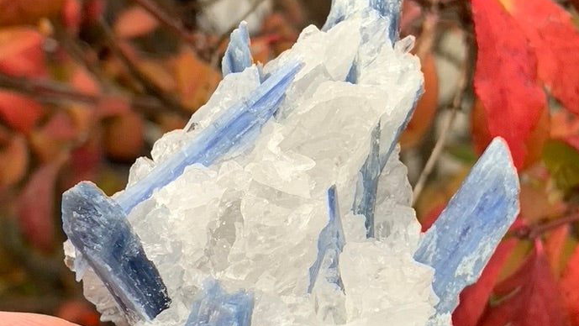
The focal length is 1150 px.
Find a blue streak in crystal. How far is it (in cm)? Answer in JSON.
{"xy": [217, 136], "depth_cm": 12.1}
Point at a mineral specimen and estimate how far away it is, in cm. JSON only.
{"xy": [271, 290], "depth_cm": 12.2}
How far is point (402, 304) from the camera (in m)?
0.12
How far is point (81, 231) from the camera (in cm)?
11.5
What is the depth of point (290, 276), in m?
0.12
